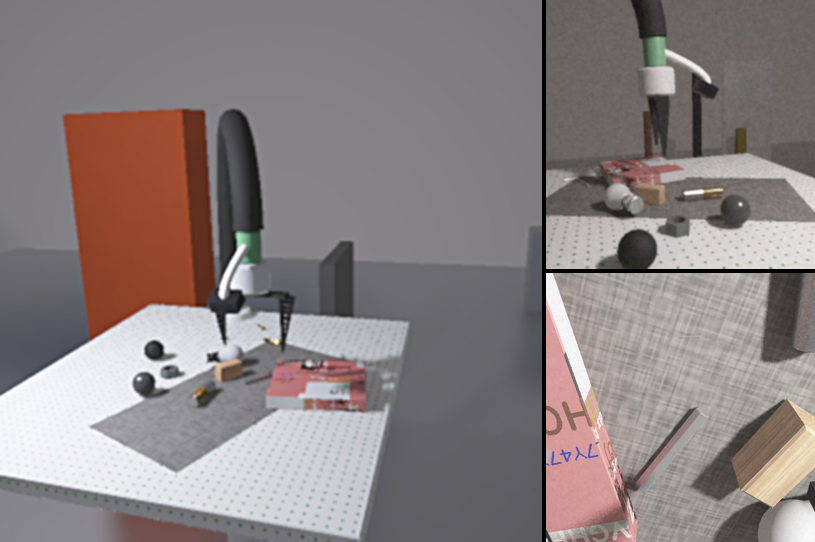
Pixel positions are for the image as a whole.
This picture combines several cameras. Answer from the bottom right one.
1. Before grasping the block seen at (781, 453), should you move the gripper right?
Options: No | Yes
Yes
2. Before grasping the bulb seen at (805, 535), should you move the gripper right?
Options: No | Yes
Yes
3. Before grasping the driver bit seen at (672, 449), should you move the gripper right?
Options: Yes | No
Yes
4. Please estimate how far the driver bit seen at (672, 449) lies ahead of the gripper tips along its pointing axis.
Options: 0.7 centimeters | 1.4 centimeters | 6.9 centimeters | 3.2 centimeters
6.9 centimeters
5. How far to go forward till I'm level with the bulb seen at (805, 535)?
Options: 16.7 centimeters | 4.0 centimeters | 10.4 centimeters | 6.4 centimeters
4.0 centimeters
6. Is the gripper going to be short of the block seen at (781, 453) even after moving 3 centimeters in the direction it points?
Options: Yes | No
Yes
